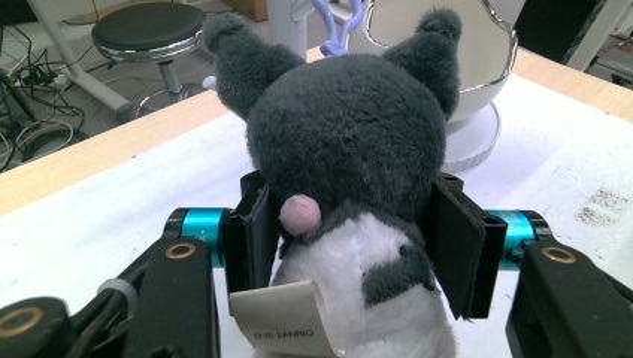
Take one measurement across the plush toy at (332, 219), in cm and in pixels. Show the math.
Physical size ≈ 7.1 cm
Endpoints: (332, 58), (332, 336)
Apparent size = 336 - 58 = 278 px
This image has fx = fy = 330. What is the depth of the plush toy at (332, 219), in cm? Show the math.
Distance from the camera = focal length · physical size / apparent size = 330 · 7.1 / 278 = 8.4 cm
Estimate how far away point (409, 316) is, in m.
0.076
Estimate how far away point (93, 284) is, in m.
0.204
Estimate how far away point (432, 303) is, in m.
0.080
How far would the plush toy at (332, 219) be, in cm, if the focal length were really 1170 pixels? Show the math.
Distance from the camera = focal length · physical size / apparent size = 1170 · 7.1 / 278 = 29.9 cm
